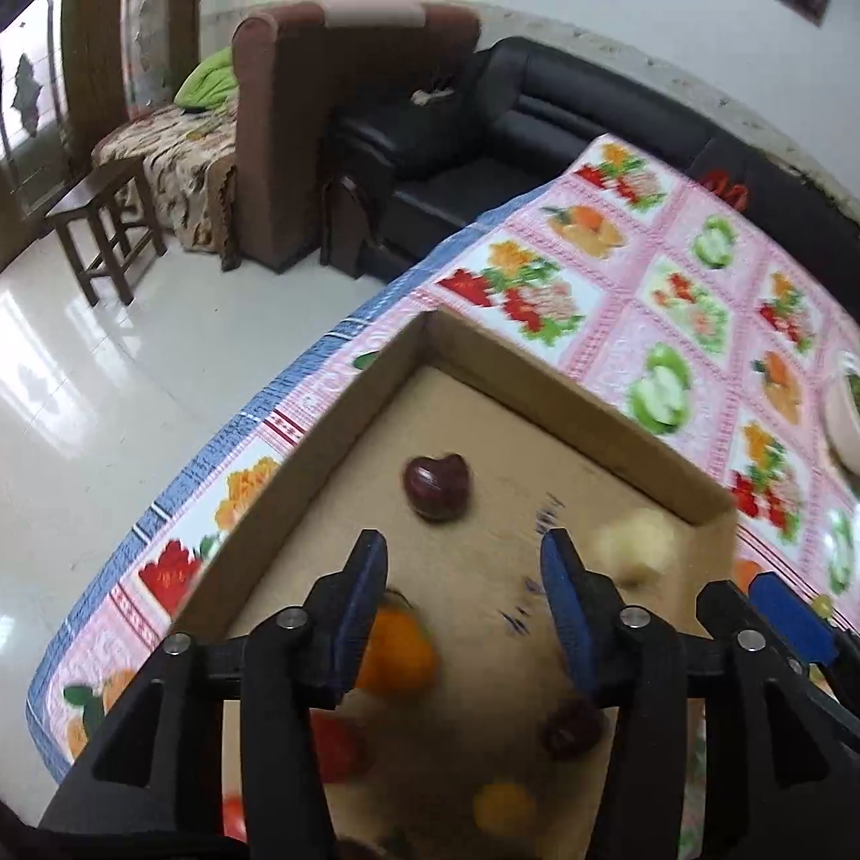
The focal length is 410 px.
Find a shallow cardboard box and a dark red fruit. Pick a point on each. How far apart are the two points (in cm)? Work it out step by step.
Shallow cardboard box: at (589, 424), depth: about 20.0 cm
Dark red fruit: at (437, 487), depth: about 16.5 cm
Offset across the image: about 7.9 cm
Depth offset = 20.0 - 16.5 = 3.5 cm
Total distance = sqrt(offset across the image^2 + depth offset^2) = sqrt(7.9^2 + 3.5^2) = 8.6 cm
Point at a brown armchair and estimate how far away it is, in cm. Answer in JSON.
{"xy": [272, 113], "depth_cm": 72.3}
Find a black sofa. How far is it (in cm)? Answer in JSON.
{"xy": [483, 153], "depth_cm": 116.3}
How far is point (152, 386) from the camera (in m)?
0.979
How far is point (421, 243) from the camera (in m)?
1.057
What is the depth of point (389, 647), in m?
0.121
